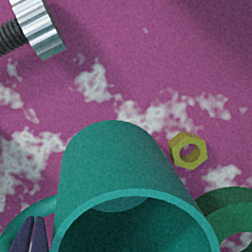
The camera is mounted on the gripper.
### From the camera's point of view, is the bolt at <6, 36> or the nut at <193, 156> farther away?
the nut

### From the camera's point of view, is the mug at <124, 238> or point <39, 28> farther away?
the mug at <124, 238>

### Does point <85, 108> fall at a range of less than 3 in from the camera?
no

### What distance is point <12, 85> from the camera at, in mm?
182 mm

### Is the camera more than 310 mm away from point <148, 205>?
no

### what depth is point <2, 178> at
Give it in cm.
20.0 cm

